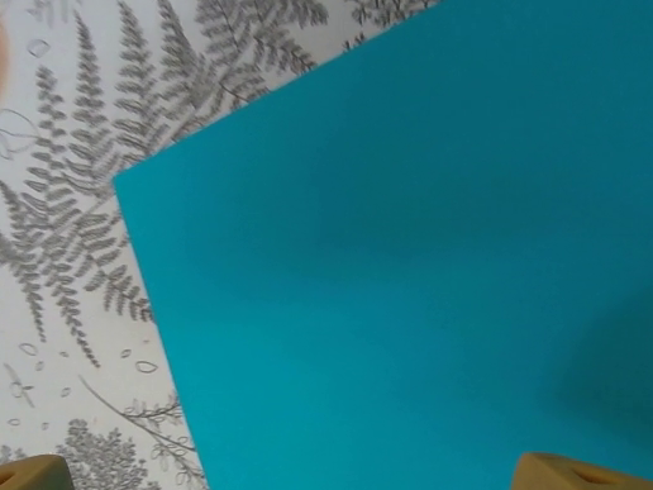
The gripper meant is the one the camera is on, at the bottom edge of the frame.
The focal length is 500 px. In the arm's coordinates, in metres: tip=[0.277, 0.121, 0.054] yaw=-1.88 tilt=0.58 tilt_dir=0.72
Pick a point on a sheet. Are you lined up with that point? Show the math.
Sheet: pixel (415, 312)
Going straight down, the gripper lands at: (367, 408)
Offset right in the image ≈ 0.010 m
Offset up in the image ≈ 0.026 m
Image right, in the arm's axes = (cos(yaw), sin(yaw)) = (cos(-1.88), sin(-1.88)) = (-0.304, -0.953)
Image up, in the arm's axes = (-sin(yaw), cos(yaw)) = (0.953, -0.304)
Move = offset right × image right + offset up × image up = 0.010 × (-0.304, -0.953) + 0.026 × (0.953, -0.304) = (0.022, -0.017) m
Goal = tip + move = (0.277, 0.121) + (0.022, -0.017) = (0.299, 0.104) m
Length of the move = √(0.022² + (-0.017)²) = 0.028 m
Lined up (within 0.02 m)? 0.028 ≥ 0.02, so no
